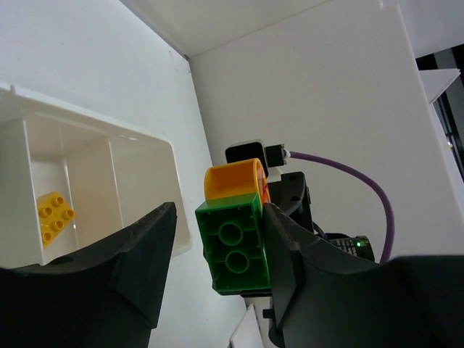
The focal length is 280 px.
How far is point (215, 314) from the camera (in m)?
0.557
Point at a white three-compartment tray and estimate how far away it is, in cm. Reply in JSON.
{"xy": [52, 148], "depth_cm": 27.5}
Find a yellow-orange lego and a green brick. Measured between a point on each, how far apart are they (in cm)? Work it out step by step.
Yellow-orange lego: at (55, 213), depth ≈ 25.7 cm
Green brick: at (229, 221), depth ≈ 14.4 cm
Gap across the image ≈ 16.1 cm
Depth gap = 25.7 − 14.4 = 11.3 cm
Total distance = √(gap across the image² + depth gap²) = √(16.1² + 11.3²) = 19.7 cm
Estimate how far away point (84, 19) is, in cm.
40.7
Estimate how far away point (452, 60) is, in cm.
281.6
